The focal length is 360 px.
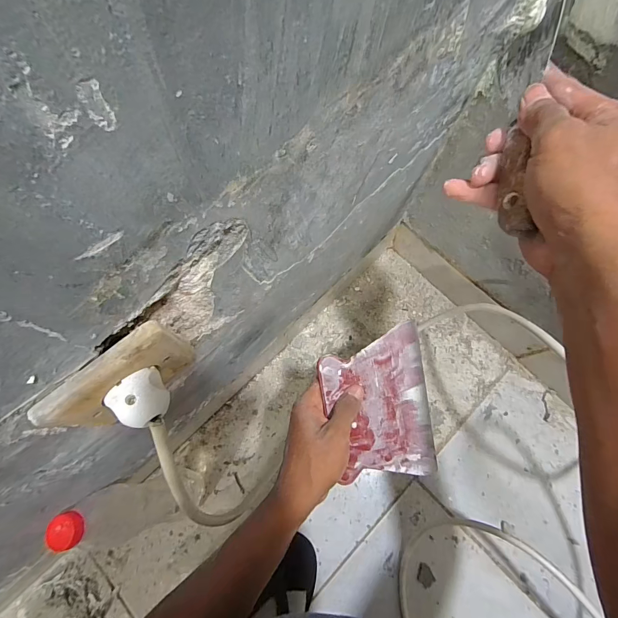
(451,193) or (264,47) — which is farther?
(451,193)

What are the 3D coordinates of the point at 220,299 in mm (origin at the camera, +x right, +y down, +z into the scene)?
(-65, -7, 261)

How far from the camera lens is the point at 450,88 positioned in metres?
0.290

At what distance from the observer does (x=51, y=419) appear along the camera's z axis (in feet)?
0.624

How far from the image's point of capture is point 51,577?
488mm

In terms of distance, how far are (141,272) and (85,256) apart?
3.4cm

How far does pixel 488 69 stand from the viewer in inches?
12.69

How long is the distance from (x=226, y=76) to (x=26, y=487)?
0.969ft

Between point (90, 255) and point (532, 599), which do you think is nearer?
point (90, 255)

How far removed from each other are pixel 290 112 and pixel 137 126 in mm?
77

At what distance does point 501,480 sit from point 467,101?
51.3cm

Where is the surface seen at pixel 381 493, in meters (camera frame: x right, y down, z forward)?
(0.107, 0.273, 0.531)

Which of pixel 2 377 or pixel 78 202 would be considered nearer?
pixel 78 202

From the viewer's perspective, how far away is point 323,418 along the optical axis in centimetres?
35.5

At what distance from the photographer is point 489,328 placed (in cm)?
61.3

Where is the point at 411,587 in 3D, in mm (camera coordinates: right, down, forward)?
(140, 379, 488)

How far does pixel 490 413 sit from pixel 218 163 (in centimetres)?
57.4

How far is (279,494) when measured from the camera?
1.093 ft

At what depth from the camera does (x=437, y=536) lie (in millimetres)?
510

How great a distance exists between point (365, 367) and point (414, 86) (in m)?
0.258

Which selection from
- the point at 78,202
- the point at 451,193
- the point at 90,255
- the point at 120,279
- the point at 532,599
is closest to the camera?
the point at 78,202

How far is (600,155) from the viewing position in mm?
183

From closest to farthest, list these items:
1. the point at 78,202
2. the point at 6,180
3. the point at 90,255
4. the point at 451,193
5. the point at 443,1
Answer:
the point at 6,180 → the point at 78,202 → the point at 90,255 → the point at 443,1 → the point at 451,193
